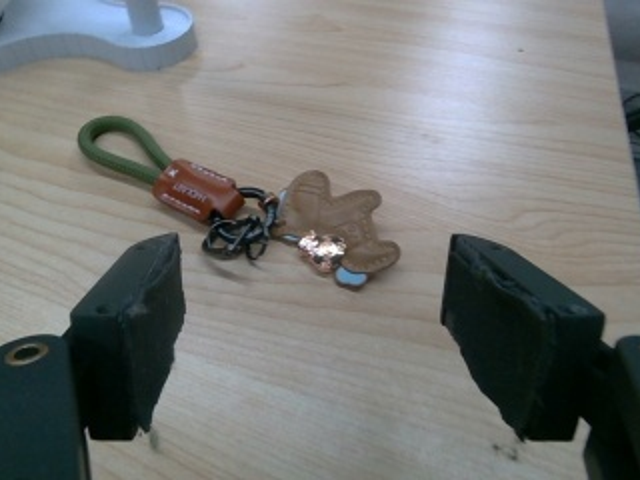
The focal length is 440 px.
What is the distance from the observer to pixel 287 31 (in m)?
0.293

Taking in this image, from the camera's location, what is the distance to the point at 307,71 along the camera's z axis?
10.39 inches

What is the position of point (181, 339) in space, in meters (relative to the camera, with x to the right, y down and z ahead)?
(-0.051, 0.036, 0.155)

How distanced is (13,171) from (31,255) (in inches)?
2.33

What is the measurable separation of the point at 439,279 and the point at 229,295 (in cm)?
8.3

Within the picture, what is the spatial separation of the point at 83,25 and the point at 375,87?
7.50 inches

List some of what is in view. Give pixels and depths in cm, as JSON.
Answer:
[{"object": "counter", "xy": [459, 121], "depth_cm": 24.0}, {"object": "green-loop keychain", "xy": [243, 201], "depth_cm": 18.6}]

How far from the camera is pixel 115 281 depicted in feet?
0.244

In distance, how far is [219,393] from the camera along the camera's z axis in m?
0.144

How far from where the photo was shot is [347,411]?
0.473 ft

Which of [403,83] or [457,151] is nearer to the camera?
[457,151]

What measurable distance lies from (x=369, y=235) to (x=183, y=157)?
103 millimetres

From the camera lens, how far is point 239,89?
250 millimetres

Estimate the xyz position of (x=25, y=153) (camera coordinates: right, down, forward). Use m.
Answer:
(-0.153, -0.045, 0.211)

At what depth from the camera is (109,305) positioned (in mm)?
67

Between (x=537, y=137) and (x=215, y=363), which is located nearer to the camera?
(x=215, y=363)

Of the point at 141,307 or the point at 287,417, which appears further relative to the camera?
the point at 287,417

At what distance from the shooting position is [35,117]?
22.9cm
